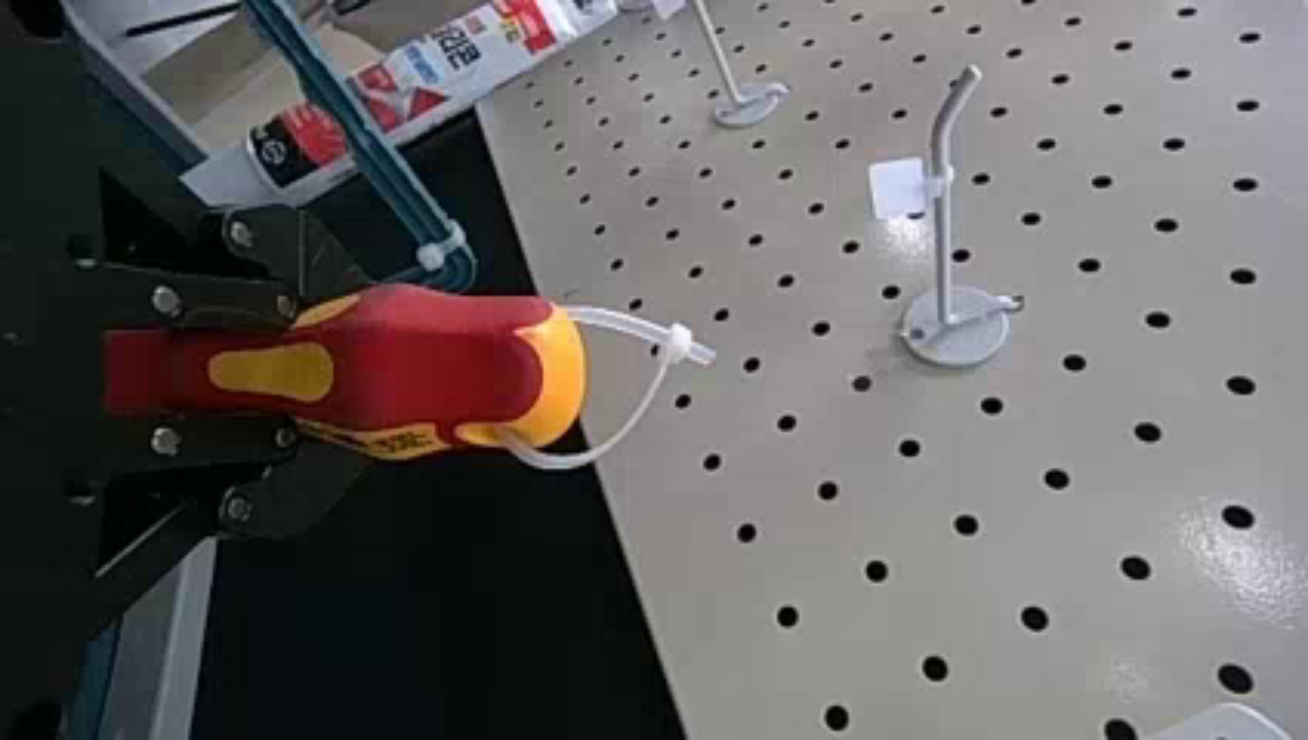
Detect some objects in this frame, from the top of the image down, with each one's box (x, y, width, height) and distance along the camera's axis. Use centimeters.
metal pegboard hook: [691, 0, 99, 126], 35.3 cm
metal pegboard hook: [870, 65, 154, 302], 23.3 cm
white zip tie: [416, 219, 50, 52], 23.9 cm

